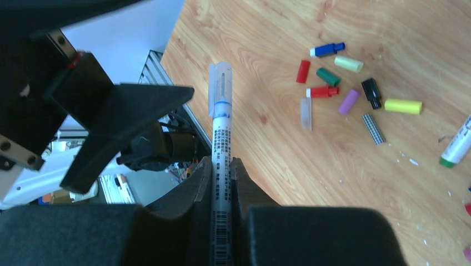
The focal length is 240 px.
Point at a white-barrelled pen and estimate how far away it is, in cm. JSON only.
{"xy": [221, 138], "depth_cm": 13.4}
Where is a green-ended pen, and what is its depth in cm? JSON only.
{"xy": [456, 147], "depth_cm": 21.1}
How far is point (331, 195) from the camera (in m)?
0.30
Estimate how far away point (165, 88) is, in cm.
20.8
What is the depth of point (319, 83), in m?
0.31
